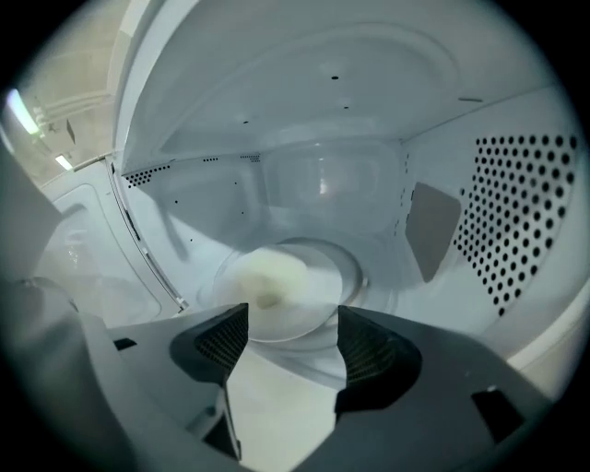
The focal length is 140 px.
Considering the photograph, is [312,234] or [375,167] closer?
[375,167]

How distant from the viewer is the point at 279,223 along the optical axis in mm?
322

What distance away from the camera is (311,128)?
6.77 inches

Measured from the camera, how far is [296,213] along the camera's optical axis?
30.1 centimetres

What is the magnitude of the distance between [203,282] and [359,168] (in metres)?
0.315

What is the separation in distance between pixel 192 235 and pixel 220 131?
0.152 m

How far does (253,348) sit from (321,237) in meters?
0.211

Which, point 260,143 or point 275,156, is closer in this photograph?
point 260,143

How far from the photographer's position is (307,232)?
0.285m

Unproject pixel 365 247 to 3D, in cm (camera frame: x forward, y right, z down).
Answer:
(22.0, 11.7, 2.0)

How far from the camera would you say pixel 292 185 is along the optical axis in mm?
280

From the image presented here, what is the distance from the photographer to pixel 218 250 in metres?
0.231

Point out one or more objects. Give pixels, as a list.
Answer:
- white plate (308, 300)

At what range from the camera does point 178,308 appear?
0.167 m

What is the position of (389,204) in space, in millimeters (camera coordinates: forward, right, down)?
(210, 161, -54)

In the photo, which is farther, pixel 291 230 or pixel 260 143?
pixel 291 230

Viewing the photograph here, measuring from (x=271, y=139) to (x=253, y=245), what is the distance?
19.5 cm

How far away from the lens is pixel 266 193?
0.310 m
